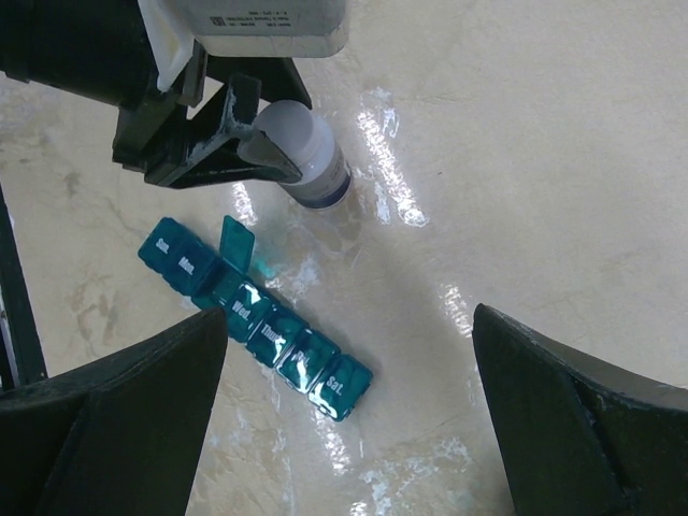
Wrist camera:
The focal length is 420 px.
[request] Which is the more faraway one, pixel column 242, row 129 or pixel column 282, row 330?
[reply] pixel column 282, row 330
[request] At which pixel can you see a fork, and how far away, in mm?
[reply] Can't see any fork.
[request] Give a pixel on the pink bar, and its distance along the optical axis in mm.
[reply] Can't see any pink bar.
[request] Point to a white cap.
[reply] column 285, row 124
